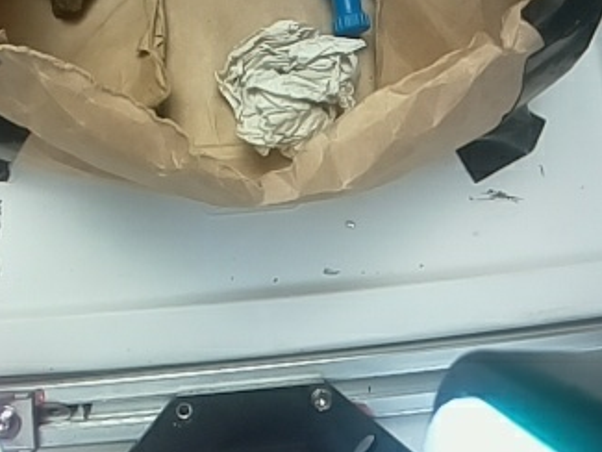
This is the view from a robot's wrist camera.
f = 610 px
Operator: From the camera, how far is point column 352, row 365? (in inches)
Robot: 11.2 inches
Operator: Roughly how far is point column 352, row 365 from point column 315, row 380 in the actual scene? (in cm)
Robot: 1.8 centimetres
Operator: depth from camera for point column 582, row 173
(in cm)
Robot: 30.0 centimetres
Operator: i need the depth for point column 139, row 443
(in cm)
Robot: 26.4 centimetres
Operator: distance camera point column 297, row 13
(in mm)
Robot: 283 millimetres
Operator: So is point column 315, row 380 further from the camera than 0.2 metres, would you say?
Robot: yep
